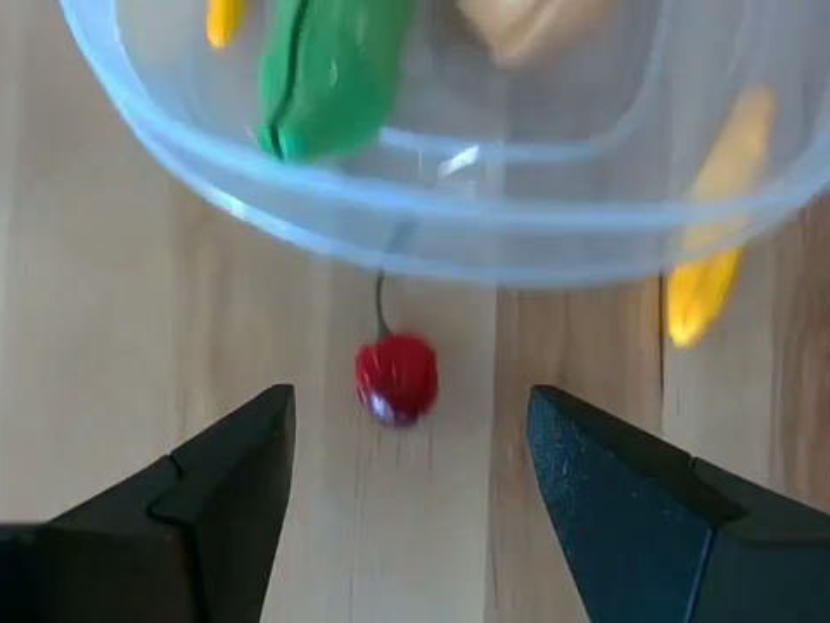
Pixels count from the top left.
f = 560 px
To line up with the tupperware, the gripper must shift right.
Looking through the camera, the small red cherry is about 134 mm away.
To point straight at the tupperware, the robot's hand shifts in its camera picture up.
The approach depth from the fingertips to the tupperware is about 50 mm.
